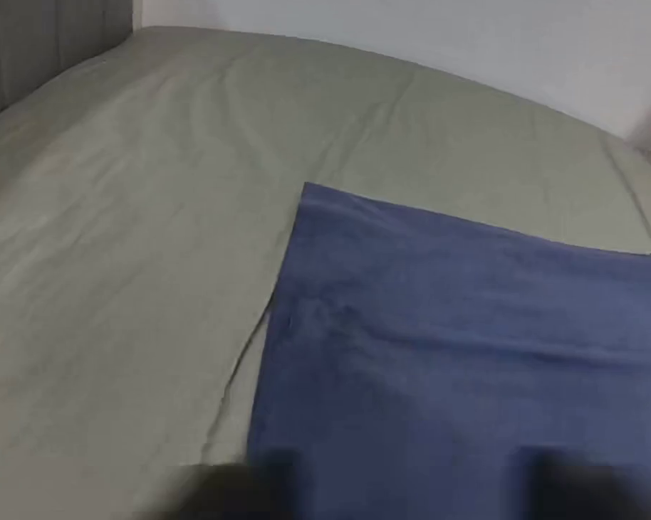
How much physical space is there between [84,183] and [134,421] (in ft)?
0.93

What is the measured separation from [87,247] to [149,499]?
8.90 inches

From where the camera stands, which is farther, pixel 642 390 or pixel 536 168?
pixel 536 168

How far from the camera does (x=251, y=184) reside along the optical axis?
1.403 feet

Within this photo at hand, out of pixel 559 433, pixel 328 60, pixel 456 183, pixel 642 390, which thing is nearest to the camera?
pixel 559 433

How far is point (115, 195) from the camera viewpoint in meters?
0.39

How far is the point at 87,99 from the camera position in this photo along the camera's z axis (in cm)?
55.0

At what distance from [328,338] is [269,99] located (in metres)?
0.44

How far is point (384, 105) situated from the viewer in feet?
2.15

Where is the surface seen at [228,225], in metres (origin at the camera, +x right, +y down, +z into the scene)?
(-0.092, -0.033, 0.376)

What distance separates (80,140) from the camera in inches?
18.07

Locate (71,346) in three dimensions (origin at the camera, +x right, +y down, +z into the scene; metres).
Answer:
(-0.190, 0.059, 0.263)

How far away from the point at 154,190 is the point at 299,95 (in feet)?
1.08

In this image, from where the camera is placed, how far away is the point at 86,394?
0.785 feet

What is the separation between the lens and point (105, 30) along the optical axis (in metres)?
0.76

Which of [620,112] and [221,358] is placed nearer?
[221,358]

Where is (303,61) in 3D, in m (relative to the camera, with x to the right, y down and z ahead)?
(-0.058, -0.406, 0.776)

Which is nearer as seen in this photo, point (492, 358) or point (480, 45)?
point (492, 358)

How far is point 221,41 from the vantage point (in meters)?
0.83

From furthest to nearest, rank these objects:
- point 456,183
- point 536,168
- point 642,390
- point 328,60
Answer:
point 328,60, point 536,168, point 456,183, point 642,390

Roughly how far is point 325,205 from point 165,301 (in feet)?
0.61

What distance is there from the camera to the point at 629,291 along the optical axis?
15.56 inches

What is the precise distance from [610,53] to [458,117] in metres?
0.59
